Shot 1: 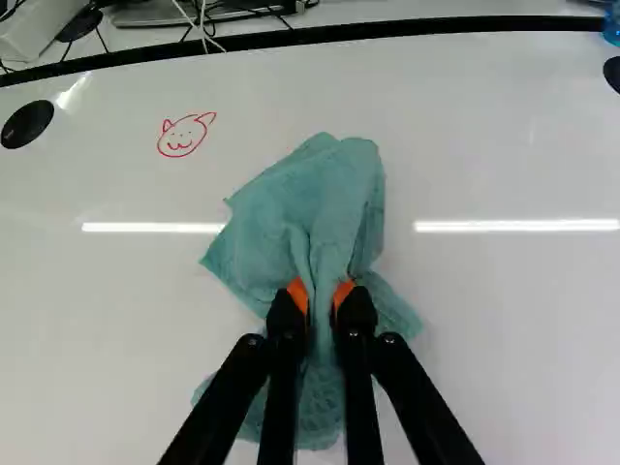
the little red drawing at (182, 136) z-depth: 11 inches
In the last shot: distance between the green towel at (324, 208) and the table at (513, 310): 7 inches
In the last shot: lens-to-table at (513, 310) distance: 8 inches
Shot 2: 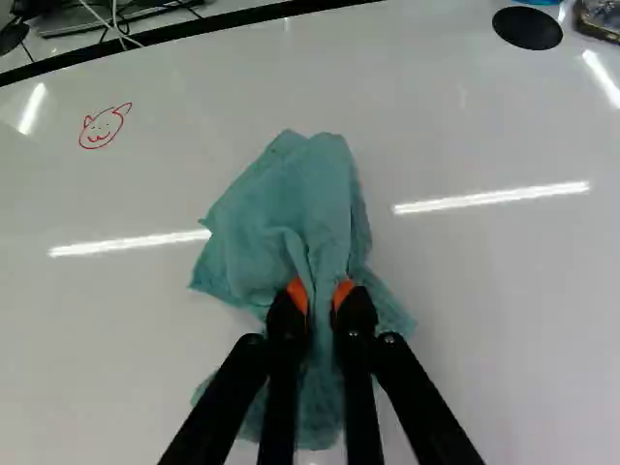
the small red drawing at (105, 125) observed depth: 12 inches
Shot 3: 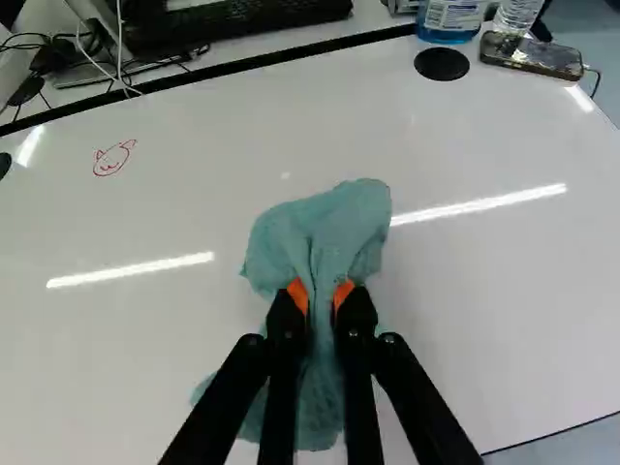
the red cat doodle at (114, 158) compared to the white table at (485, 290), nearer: the white table
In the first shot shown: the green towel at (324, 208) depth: 6 inches
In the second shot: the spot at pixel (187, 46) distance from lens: 13 inches
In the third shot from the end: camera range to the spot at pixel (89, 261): 9 inches
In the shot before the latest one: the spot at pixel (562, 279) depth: 8 inches
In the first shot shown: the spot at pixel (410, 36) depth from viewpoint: 12 inches
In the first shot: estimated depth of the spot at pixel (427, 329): 8 inches
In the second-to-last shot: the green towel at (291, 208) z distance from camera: 6 inches
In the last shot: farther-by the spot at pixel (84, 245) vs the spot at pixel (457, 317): 3 inches
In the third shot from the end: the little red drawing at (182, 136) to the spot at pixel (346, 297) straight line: 11 inches
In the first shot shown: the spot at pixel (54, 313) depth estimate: 9 inches
